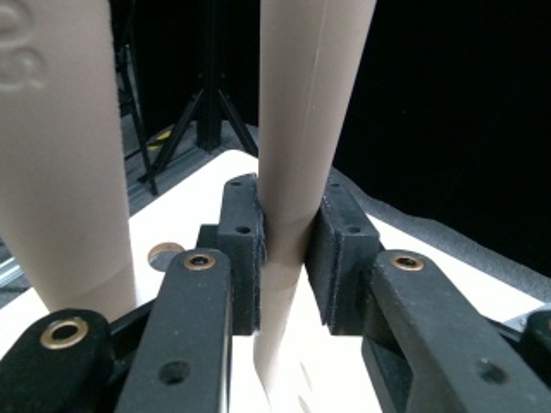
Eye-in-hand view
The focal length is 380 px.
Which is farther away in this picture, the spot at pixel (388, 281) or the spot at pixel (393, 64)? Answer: spot at pixel (393, 64)
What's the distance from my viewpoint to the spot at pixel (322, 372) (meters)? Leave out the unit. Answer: 0.393
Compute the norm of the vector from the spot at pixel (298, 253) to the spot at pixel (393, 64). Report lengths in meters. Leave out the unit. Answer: 1.169
